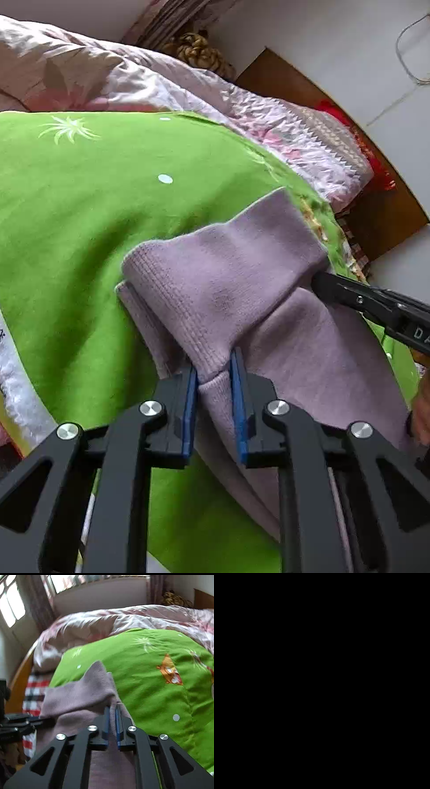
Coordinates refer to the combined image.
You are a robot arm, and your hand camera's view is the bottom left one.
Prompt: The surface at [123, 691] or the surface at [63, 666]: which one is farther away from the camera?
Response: The surface at [63, 666]

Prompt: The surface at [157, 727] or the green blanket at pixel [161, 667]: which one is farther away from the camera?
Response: The green blanket at pixel [161, 667]

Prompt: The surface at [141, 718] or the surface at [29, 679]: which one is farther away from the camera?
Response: The surface at [29, 679]

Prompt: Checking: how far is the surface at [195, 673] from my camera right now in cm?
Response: 13.0 cm

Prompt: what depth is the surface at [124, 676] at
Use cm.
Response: 16.3 cm

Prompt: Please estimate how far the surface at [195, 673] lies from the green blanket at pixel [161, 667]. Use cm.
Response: 7.1 cm

